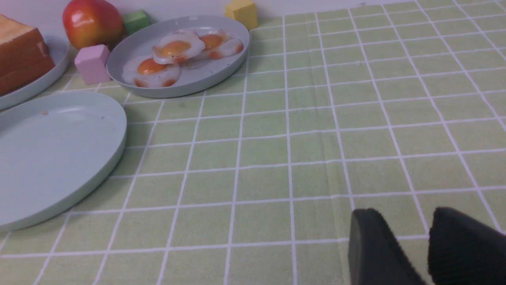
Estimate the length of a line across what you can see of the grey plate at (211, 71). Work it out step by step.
Physical size ≈ 19.0 cm
Edge pixels: (108, 73), (250, 40)
Apparent size = √((250 - 108)² + (73 - 40)²) = 146 px
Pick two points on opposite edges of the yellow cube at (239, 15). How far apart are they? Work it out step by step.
Physical size ≈ 4.7 cm
Edge pixels: (225, 15), (256, 15)
Apparent size = 256 - 225 = 31 px
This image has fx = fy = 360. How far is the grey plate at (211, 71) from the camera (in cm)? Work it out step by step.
Depth = focal length · physical size / apparent size = 360 · 19.0 / 146 = 46.8 cm
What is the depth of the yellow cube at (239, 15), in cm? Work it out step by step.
Depth = focal length · physical size / apparent size = 360 · 4.7 / 31 = 54.6 cm
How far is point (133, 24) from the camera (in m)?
0.54
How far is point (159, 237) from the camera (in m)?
0.29
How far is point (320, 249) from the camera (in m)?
0.26
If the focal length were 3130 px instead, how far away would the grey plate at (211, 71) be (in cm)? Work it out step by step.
Depth = focal length · physical size / apparent size = 3130 · 19.0 / 146 = 407.3 cm
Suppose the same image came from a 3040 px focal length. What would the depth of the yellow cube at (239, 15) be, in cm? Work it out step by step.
Depth = focal length · physical size / apparent size = 3040 · 4.7 / 31 = 460.9 cm
